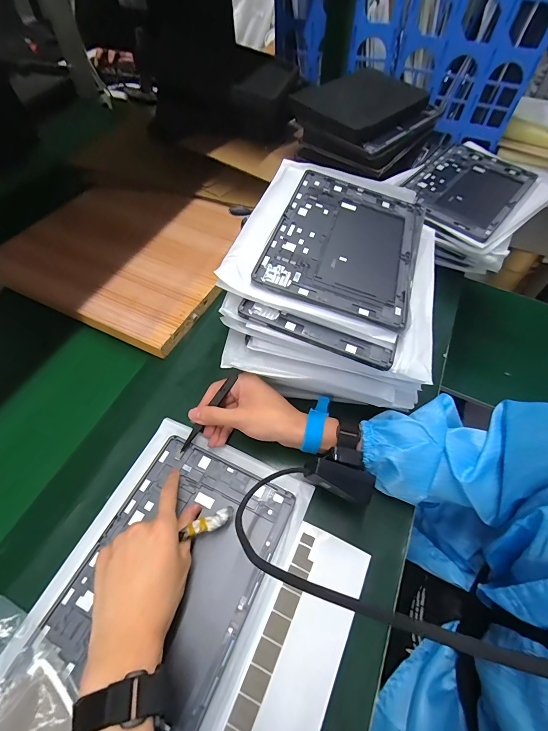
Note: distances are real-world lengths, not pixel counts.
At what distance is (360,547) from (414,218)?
43.6 cm

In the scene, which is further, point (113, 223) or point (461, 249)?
point (113, 223)

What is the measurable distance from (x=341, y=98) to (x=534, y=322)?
2.248ft

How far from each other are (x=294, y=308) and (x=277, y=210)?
0.160m

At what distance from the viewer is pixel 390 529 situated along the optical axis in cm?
38.2

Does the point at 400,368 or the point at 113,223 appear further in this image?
the point at 113,223

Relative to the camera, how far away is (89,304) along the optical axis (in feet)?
1.665

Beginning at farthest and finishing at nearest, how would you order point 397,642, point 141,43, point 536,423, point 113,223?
point 141,43, point 113,223, point 397,642, point 536,423

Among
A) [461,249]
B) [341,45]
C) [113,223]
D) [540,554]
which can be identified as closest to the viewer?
[540,554]

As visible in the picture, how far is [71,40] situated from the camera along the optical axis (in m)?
0.899

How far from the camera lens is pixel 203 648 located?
1.008 feet

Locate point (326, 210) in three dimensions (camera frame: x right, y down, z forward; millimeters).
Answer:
(71, -207, 458)

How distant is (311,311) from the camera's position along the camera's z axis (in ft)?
1.153

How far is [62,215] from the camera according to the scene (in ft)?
2.141

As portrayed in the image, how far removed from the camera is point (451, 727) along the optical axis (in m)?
0.366

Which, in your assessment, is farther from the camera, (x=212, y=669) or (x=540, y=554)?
(x=212, y=669)

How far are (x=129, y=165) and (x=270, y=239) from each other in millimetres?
519

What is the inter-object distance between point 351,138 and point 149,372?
1.656ft

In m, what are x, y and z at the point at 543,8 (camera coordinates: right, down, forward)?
(0.393, -0.520, 0.498)

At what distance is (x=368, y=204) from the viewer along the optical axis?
48.5cm

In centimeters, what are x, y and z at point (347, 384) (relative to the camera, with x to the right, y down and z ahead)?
(8.2, 2.2, 37.8)

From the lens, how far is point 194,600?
0.325 metres

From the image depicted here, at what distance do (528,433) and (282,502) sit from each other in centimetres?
25.2
